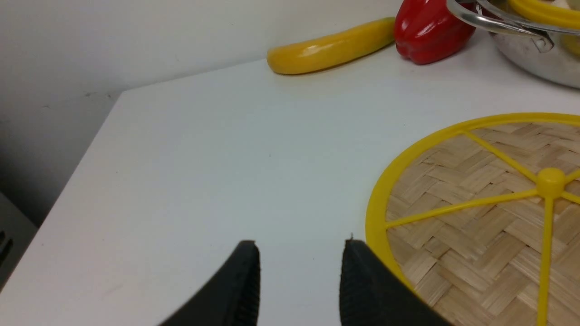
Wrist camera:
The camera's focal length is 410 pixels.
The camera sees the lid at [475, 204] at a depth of 263 mm.
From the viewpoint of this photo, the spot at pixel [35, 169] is 682 mm away.
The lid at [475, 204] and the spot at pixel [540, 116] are 120 mm apart.
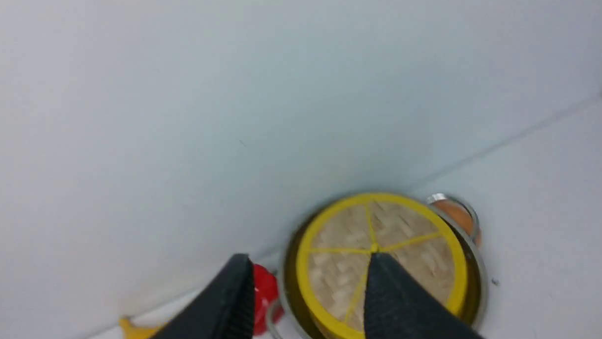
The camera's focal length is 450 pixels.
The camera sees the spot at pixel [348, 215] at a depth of 651 mm.
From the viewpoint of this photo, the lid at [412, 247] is 606 mm away.
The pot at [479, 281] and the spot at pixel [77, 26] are 549 mm apart.
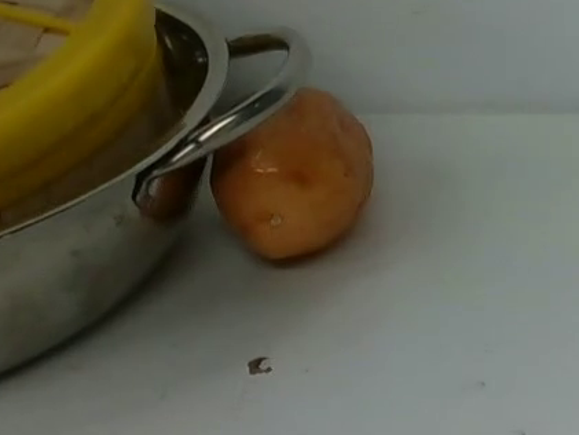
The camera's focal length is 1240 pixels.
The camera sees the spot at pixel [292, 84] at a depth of 443 mm.
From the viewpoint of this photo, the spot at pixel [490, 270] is 443 mm away.
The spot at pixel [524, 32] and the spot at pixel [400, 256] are 139 mm apart.
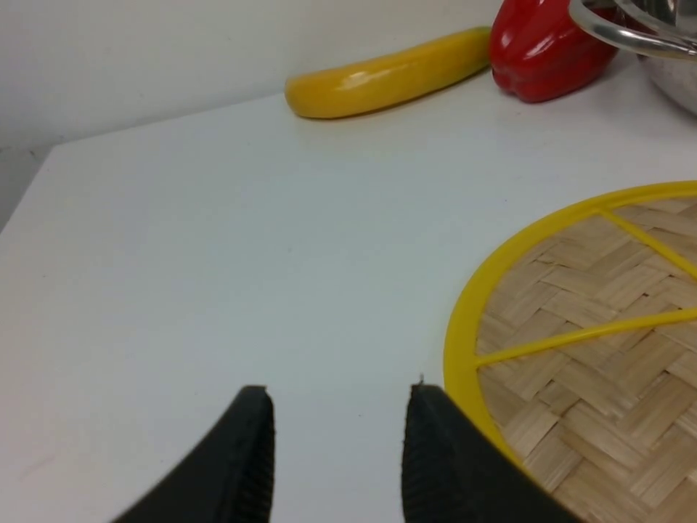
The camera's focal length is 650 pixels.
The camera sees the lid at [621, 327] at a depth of 266 mm.
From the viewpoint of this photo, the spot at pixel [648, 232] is 311 mm away.
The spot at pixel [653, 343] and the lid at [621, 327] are 14 mm apart.
